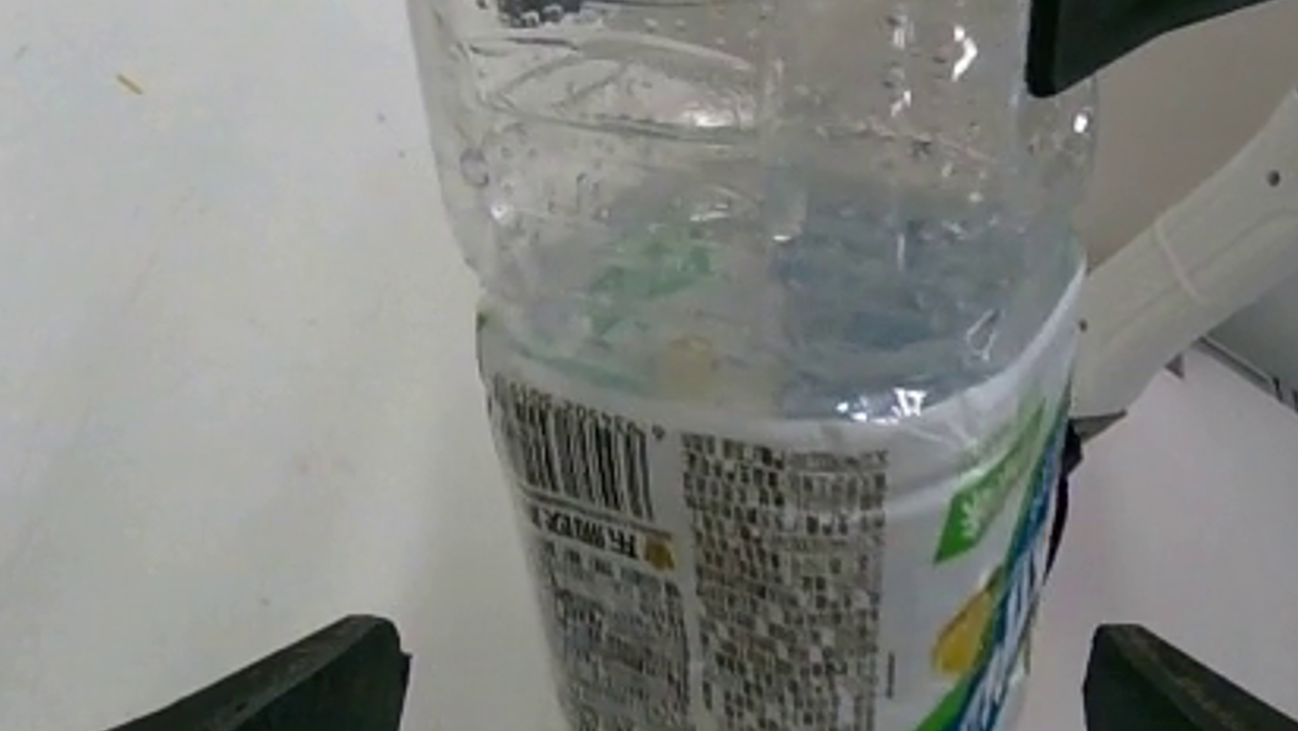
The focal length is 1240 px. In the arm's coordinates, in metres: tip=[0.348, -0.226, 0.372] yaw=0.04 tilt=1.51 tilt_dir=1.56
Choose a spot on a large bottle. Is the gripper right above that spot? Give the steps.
Large bottle: at (773, 615)
Spot straight below the gripper: (735, 648)
Offset right in the image: about -0.002 m
Offset up in the image: about -0.002 m
Image right, in the arm's axes = (cos(yaw), sin(yaw)) = (cos(0.04), sin(0.04)) = (0.999, 0.040)
Image up, in the arm's axes = (-sin(yaw), cos(yaw)) = (-0.040, 0.999)
Move = offset right * image right + offset up * image up = -0.002 * (0.999, 0.040) + (-0.002) * (-0.040, 0.999) = (-0.002, -0.002) m
Target = tip + move = (0.348, -0.226) + (-0.002, -0.002) = (0.346, -0.228) m
Distance to move = sqrt((-0.002)^2 + (-0.002)^2) = 0.003 m
Lined up (within 0.02 m)? 0.003 < 0.02, so yes
